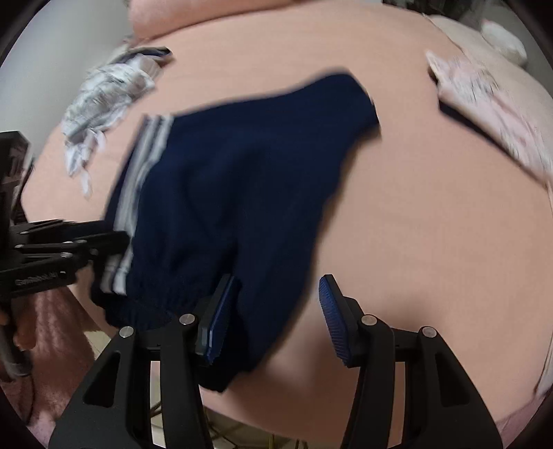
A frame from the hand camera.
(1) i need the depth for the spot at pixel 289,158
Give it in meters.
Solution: Its depth is about 0.144 m.
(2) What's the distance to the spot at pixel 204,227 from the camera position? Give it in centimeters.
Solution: It's 13.7 cm away.
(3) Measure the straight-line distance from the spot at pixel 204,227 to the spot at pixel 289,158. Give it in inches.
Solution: That's roughly 3.0 in.
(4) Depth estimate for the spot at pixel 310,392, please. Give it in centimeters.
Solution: Close to 10.1 cm.
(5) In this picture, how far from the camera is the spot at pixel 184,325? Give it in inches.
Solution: The camera is 2.8 in from the spot at pixel 184,325.
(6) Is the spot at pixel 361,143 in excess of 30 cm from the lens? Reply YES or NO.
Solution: NO.
